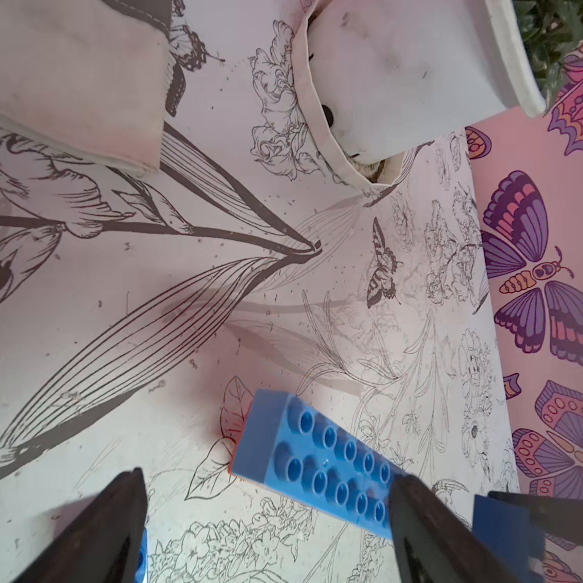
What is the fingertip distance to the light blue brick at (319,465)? Estimated at 51 millimeters.
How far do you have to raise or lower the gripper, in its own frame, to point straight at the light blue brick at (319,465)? Move 33 millimeters down.
